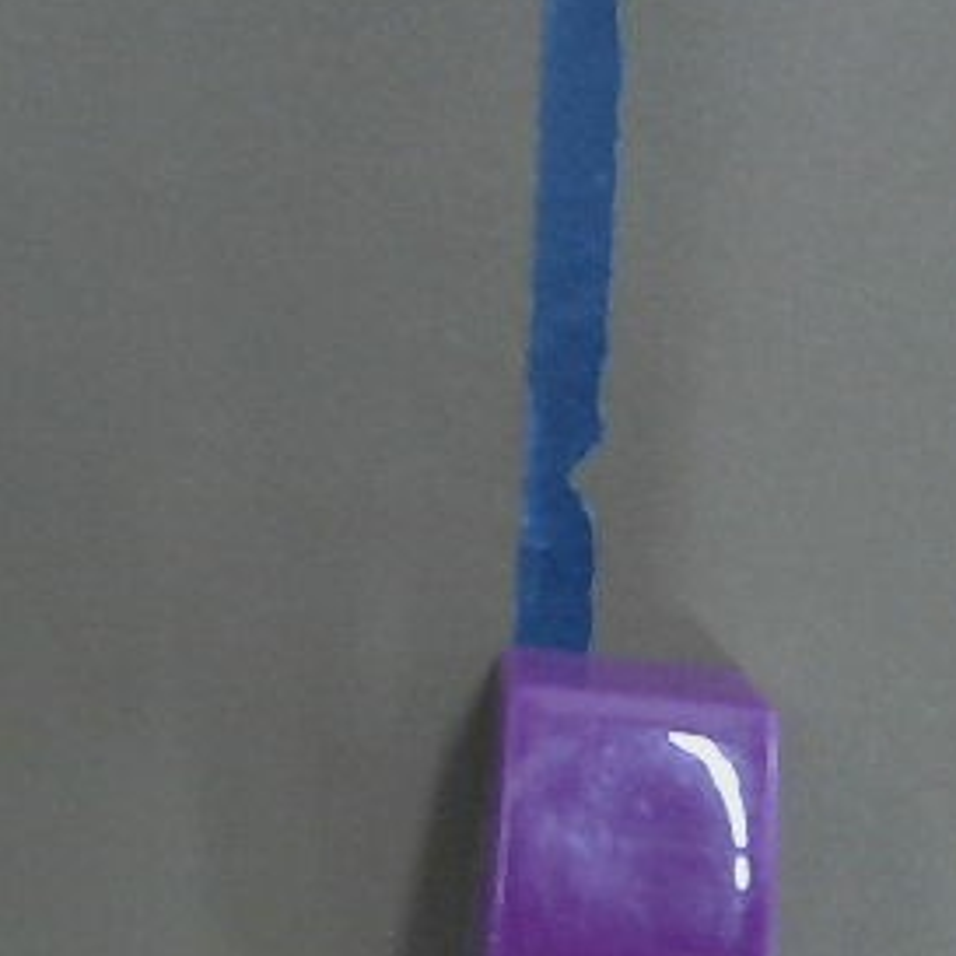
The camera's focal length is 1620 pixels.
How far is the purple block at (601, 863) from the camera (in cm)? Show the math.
Real size: about 3.0 cm
Edges: (494, 857), (773, 874)
Size in the image = sqrt((773 - 494)^2 + (874 - 857)^2) = 280 px
Depth = focal length * real size / size in the image = 1620 * 3.0 / 280 = 17.4 cm
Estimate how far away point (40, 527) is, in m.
0.20
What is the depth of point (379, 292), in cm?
19.6
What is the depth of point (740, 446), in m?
0.20
